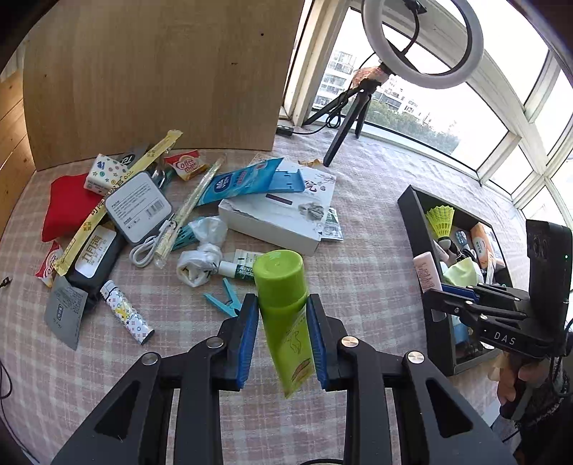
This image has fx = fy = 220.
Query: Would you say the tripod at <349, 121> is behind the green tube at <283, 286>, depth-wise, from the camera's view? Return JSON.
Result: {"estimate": true}
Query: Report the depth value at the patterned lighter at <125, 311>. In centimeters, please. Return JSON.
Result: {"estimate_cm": 17.6}
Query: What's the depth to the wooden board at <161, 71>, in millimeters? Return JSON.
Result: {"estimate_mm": 215}
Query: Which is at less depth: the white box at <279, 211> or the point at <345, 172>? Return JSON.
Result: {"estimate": "white box at <279, 211>"}
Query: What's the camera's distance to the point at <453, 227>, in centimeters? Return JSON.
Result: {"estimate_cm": 39.6}
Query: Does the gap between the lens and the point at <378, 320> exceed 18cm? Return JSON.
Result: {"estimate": true}
